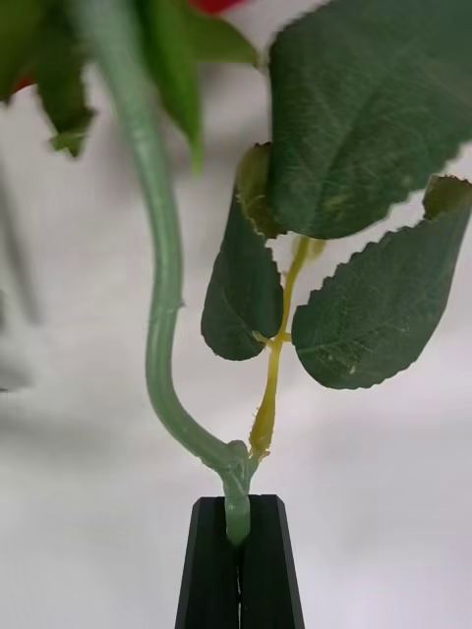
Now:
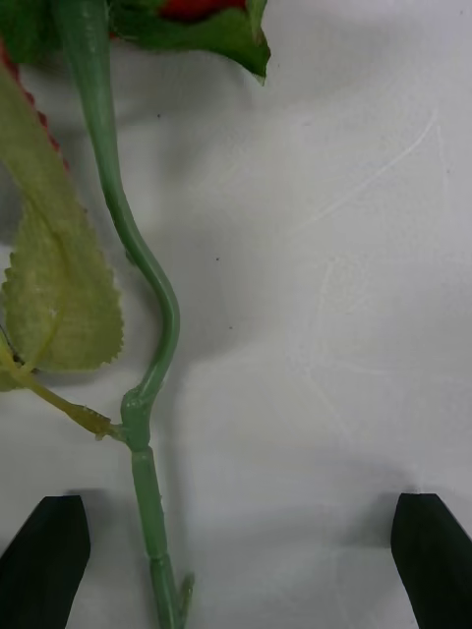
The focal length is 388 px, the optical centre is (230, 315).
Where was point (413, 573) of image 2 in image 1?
on the gripper
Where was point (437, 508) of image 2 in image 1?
on the gripper
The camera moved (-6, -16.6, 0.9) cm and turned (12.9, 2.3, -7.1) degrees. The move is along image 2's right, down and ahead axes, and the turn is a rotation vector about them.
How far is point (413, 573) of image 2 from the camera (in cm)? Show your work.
In image 1: it moves with the camera, so can't triangulate
Depth by eye: about 8.5 cm
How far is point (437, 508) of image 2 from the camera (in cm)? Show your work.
In image 1: it moves with the camera, so can't triangulate
Depth by eye: about 8.6 cm
